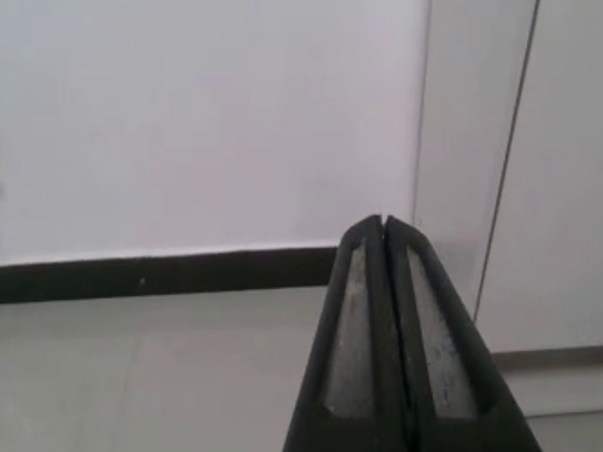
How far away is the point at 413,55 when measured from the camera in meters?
0.743

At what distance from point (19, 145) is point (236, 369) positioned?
411 mm

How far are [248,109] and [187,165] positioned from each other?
117 millimetres

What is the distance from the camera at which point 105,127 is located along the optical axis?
0.778 metres

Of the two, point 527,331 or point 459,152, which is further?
point 527,331

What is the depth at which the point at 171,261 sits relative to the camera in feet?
2.915

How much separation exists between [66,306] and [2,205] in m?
0.181

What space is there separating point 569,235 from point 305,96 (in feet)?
1.222

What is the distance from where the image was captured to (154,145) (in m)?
0.796

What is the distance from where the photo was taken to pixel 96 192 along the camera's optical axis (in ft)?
2.723

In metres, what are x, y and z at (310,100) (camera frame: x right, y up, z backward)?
(0.012, 0.161, -0.773)

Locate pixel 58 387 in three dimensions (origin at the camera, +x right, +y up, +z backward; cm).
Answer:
(-33.2, -22.3, -81.1)

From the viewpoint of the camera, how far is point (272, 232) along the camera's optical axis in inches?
34.73

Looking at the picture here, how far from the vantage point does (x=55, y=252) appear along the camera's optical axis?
0.878 m

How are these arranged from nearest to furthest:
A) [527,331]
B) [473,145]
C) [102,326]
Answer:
[473,145] < [527,331] < [102,326]

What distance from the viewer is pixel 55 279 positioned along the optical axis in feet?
2.925

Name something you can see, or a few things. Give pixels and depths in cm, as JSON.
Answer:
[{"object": "wall", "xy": [158, 93], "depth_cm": 75.8}, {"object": "floor", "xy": [120, 418], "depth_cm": 77.5}]

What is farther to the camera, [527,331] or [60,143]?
[60,143]
